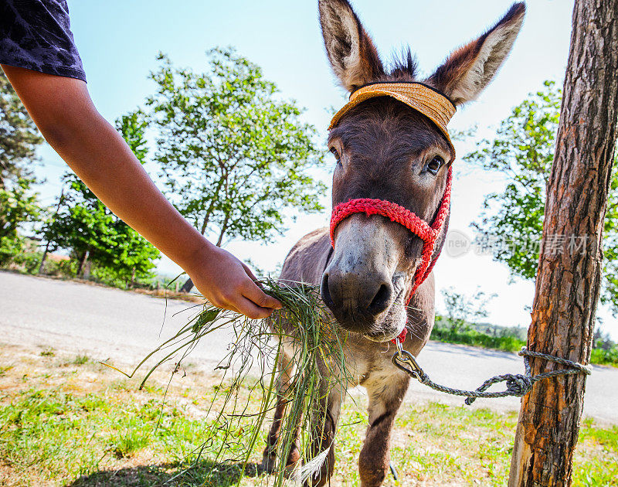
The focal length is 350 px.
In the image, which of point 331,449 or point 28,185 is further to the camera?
point 28,185

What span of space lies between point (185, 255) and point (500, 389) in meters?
10.4

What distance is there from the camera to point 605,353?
1834cm

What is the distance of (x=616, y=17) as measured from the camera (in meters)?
2.21

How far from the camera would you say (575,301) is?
2.10 m

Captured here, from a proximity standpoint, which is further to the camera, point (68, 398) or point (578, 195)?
point (68, 398)

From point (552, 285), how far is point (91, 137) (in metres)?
2.50

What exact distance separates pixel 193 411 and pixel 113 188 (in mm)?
3396

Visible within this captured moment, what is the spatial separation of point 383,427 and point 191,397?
2.47 metres

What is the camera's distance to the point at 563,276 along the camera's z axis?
2145 millimetres

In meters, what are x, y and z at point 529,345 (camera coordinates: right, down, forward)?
(1.43, 0.66, 2.27)

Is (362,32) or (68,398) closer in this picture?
(362,32)

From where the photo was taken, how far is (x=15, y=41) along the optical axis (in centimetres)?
95

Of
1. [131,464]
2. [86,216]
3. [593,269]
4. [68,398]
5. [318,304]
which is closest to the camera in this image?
[318,304]

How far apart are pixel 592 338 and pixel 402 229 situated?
58.7 inches

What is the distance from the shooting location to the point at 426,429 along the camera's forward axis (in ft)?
14.4

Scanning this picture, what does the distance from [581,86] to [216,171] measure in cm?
1826

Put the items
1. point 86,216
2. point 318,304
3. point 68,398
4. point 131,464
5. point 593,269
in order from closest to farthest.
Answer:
point 318,304, point 593,269, point 131,464, point 68,398, point 86,216

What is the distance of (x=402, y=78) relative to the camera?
2.36 metres

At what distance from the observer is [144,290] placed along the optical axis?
17062mm

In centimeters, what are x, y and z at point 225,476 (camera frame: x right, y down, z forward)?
(-62, 174, 261)

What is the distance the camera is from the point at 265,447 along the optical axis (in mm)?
3227

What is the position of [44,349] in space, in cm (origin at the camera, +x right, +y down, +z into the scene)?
(-373, 149, 493)
